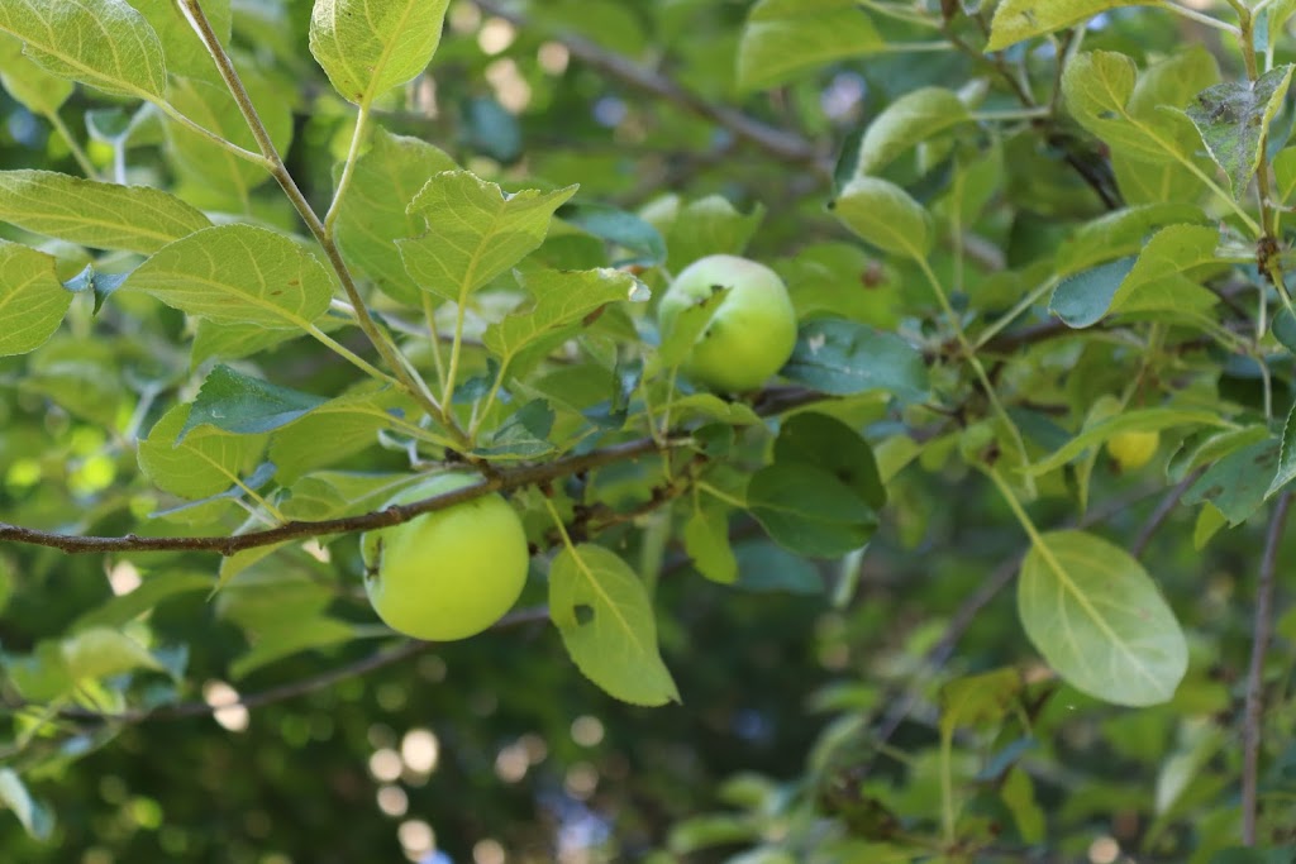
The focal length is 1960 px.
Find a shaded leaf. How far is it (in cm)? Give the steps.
Pixel: (1100, 619)
Edges: (1032, 545), (1170, 697)
Apparent span = √((1170 - 1032)² + (697 - 545)²) = 205 px
Actual span ≈ 7.2 cm
Distance from the camera = focal length × actual span / apparent span = 1960 × 7.2 / 205 = 68.8 cm
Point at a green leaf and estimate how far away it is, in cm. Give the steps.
Pixel: (237, 278)
Edges: (130, 273), (330, 289)
Apparent span = √((330 - 130)² + (289 - 273)²) = 201 px
Actual span ≈ 5.7 cm
Distance from the camera = focal length × actual span / apparent span = 1960 × 5.7 / 201 = 55.6 cm
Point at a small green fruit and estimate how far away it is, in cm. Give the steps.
Pixel: (446, 564)
Edges: (373, 606), (520, 521)
Apparent span = √((520 - 373)² + (606 - 521)²) = 170 px
Actual span ≈ 5.2 cm
Distance from the camera = focal length × actual span / apparent span = 1960 × 5.2 / 170 = 60.0 cm
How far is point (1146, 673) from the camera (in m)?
0.66
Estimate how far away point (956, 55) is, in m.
0.82
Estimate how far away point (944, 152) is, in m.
0.80
